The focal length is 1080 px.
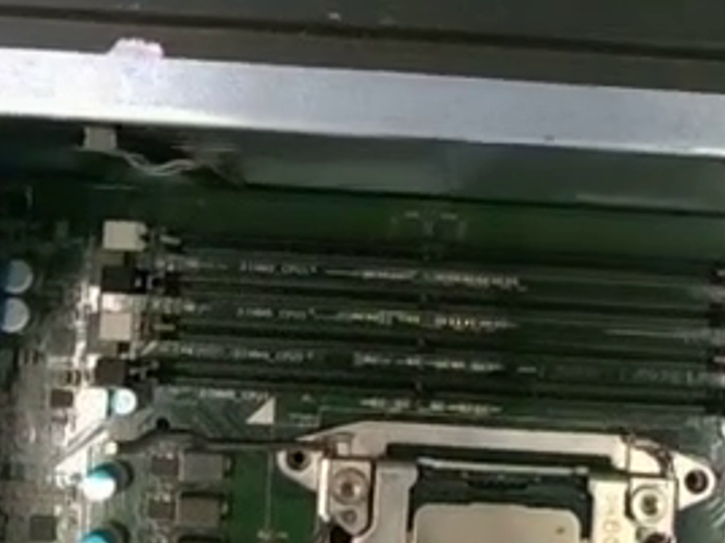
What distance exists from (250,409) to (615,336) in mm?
87

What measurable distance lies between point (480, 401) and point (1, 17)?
0.168 metres

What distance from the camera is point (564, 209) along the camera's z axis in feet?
0.832

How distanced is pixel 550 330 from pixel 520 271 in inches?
0.61

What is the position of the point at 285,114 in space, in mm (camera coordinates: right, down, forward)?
(-8, -16, 106)

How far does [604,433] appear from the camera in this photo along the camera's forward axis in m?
0.252

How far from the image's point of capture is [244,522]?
0.829 feet

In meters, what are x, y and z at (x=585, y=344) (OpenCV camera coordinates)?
(0.052, 0.017, 0.252)

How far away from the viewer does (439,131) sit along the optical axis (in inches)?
4.18

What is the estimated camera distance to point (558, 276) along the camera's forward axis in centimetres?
25.3

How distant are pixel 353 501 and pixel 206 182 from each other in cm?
8.2

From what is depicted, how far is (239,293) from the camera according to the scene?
253 mm

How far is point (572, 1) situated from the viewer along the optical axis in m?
0.105

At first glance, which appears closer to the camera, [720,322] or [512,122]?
[512,122]

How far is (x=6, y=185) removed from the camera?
252 millimetres

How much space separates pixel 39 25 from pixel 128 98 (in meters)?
0.012

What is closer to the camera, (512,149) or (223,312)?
(512,149)

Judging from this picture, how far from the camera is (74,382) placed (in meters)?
0.253

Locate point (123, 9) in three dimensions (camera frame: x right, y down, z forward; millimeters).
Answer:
(-24, -26, 105)

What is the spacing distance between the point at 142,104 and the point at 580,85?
0.043m

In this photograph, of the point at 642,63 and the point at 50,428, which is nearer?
the point at 642,63
